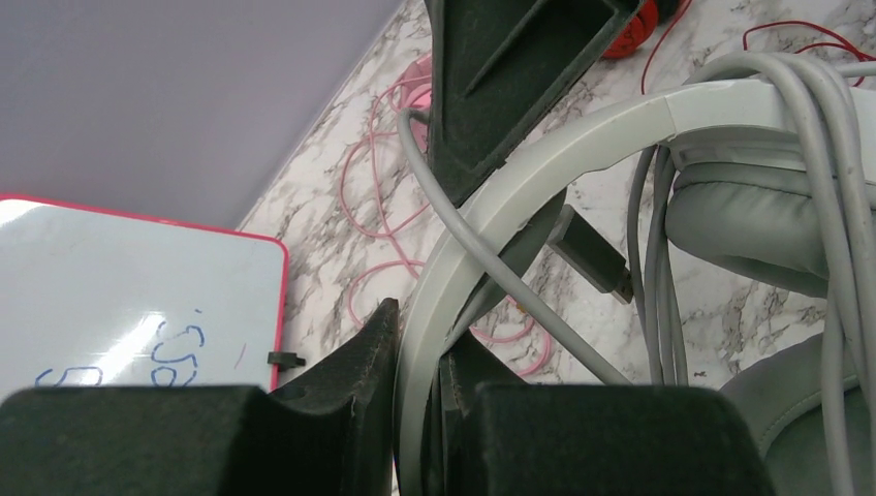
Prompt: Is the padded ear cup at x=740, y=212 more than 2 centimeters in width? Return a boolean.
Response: true

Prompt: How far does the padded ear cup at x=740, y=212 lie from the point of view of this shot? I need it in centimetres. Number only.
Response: 11.3

